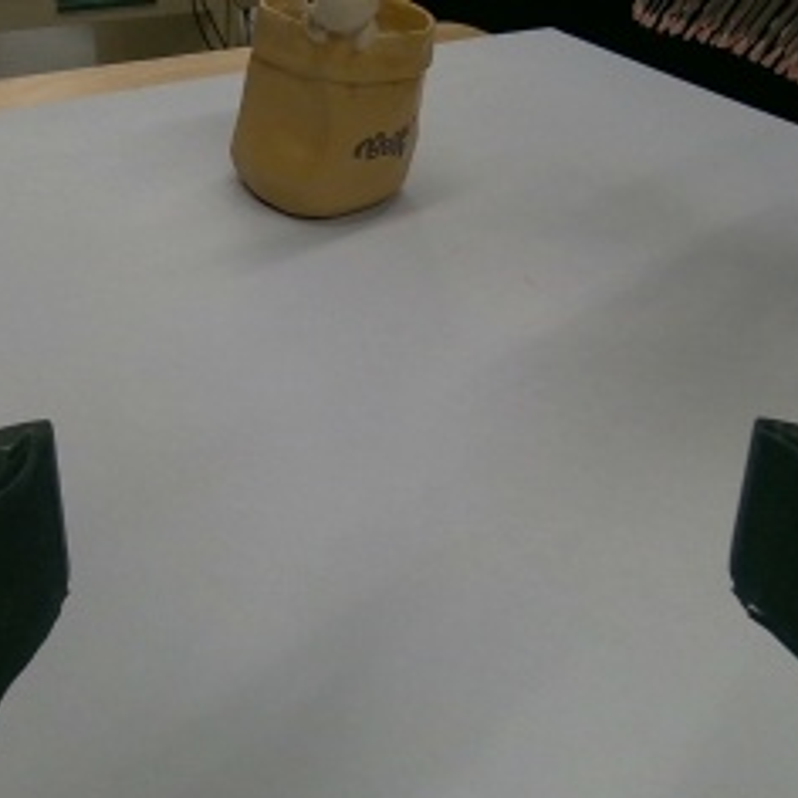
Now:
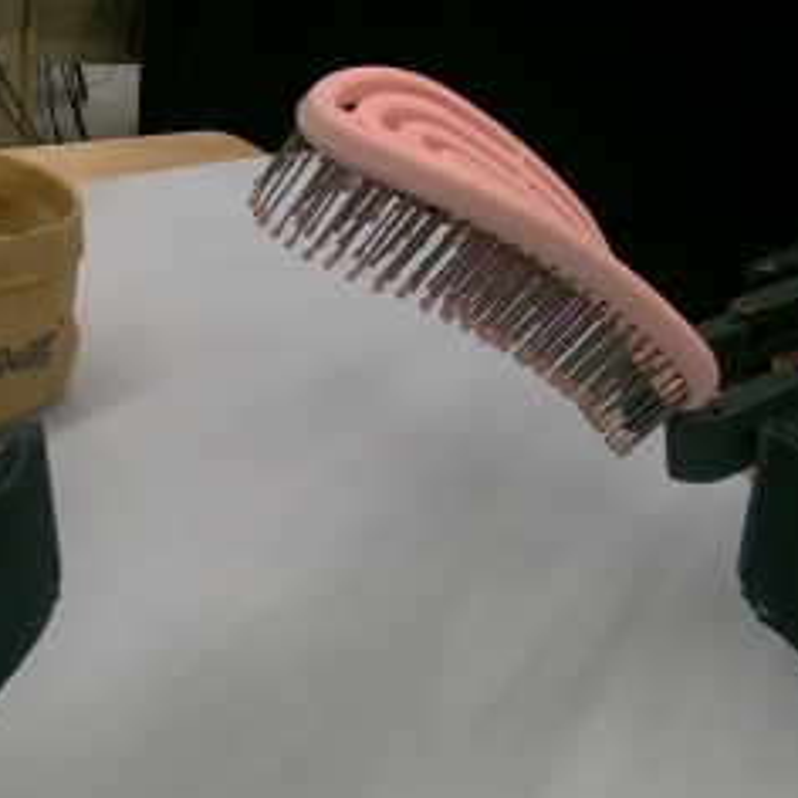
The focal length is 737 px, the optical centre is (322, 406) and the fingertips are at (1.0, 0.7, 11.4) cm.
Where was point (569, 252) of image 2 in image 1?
out of view
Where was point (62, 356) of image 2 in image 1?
[408, 153]
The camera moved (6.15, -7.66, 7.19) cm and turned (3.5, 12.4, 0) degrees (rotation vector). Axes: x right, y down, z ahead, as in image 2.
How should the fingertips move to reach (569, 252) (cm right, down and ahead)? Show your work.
Same point in image 1: out of view, so can't triangulate
Depth by eye ≈ 12.7 cm
Right of the camera = (x − centre x) × depth ÷ focal length = (569 − 322) × 12.7 ÷ 737 = 4.3 cm
Down from the camera = (y − centre y) × depth ÷ focal length = (252 − 406) × 12.7 ÷ 737 = -2.7 cm
Offset = (right, down, depth) − fingertips = (4.3, -2.7, 12.7) − (1.0, 0.7, 11.4) = (3.3, -3.4, 1.3) cm
Between the fingers? no
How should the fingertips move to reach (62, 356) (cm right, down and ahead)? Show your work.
Same point in image 1: (408, 153)
Lens distortion: small
Without the rotation = (408, 153) rotated by (-3.5, -12.4, 0) degrees = (248, 203)
Parallax in x = 248 − 62 = 186 px
Pixels from centre = 248 − 322 = -74 px
Depth = (focal length × move right − pixels from centre × move ahead) ÷ parallax = (737 × 6.15 − (-74) × 7.19) ÷ 186 = (4532.55 − (-532.06)) ÷ 186 = 5064.61 ÷ 186 = 27.2 cm
Right of the camera = (x − centre x) × depth ÷ focal length = (62 − 322) × 27.2 ÷ 737 = -9.6 cm
Down from the camera = (y − centre y) × depth ÷ focal length = (356 − 406) × 27.2 ÷ 737 = -1.8 cm
Offset = (right, down, depth) − fingertips = (-9.6, -1.8, 27.2) − (1.0, 0.7, 11.4) = (-10.6, -2.5, 15.8) cm
Between the fingers? no
